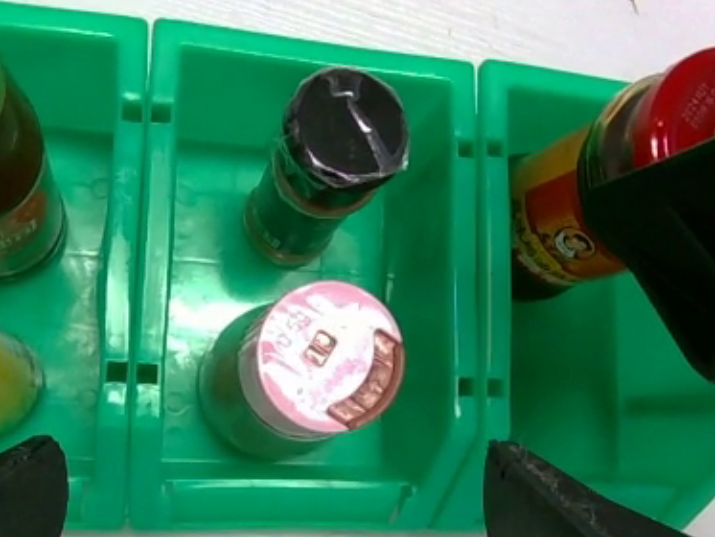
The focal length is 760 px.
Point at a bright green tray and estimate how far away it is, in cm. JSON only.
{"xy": [156, 163], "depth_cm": 25.3}
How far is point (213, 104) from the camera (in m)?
0.292
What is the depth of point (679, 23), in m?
0.397
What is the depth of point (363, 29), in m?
0.360
